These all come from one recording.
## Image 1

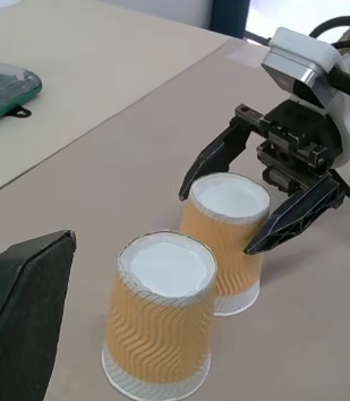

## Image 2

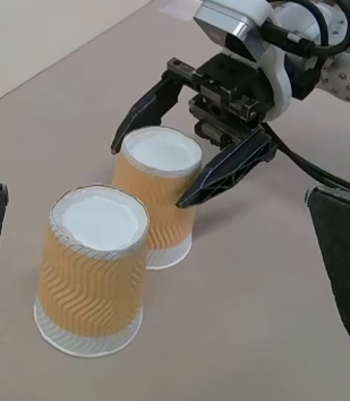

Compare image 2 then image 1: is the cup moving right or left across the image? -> Right.
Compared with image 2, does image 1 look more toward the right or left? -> Left.
